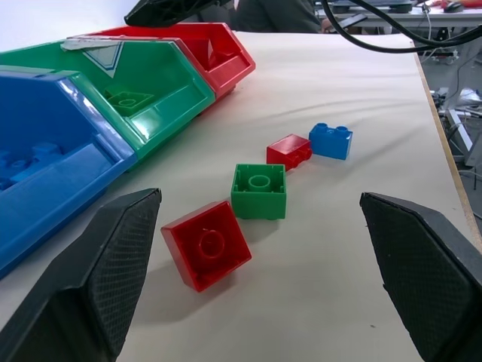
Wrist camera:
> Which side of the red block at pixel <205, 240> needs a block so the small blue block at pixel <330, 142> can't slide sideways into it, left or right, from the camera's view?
Right.
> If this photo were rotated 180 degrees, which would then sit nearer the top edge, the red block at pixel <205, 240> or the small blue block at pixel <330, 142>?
The red block.
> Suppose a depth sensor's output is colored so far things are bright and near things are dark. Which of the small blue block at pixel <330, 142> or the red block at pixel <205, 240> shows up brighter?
The small blue block.
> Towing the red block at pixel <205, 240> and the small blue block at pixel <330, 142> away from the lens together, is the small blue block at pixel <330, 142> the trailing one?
No.
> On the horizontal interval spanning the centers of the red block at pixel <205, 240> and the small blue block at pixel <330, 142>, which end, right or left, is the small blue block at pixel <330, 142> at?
Right.
